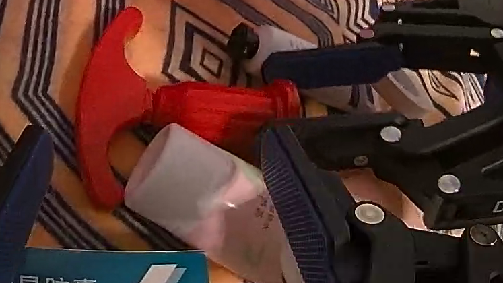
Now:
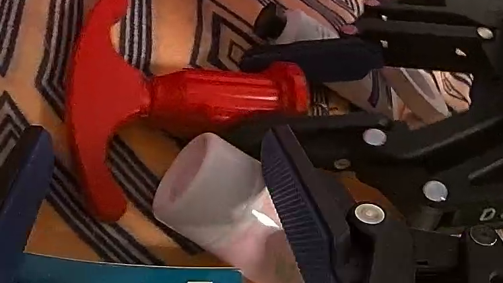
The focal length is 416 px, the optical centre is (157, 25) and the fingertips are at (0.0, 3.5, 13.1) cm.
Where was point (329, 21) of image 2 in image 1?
[309, 26]
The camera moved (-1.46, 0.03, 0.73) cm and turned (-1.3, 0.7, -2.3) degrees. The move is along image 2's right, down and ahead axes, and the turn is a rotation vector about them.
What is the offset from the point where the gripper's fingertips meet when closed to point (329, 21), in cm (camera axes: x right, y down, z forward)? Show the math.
Match in image 1: (309, 26)
Lens distortion: too large to triangulate
Depth by eye ≈ 22.6 cm
Right of the camera ≈ 9.9 cm
Down from the camera ≈ -0.3 cm
Offset = (right, down, depth) − fingertips = (9.9, -0.3, 22.6) − (0.0, 3.5, 13.1) = (9.9, -3.8, 9.5) cm
Would closing now pinch that exact spot? no
